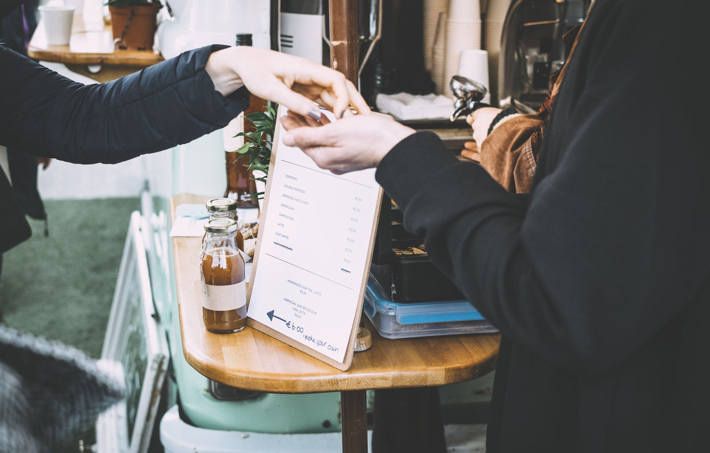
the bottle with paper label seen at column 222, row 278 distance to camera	1.23 m
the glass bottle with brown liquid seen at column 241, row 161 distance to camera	1.65 m
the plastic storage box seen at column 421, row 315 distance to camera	1.24 m
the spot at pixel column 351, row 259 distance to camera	1.16 m
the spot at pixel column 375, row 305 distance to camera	1.25 m
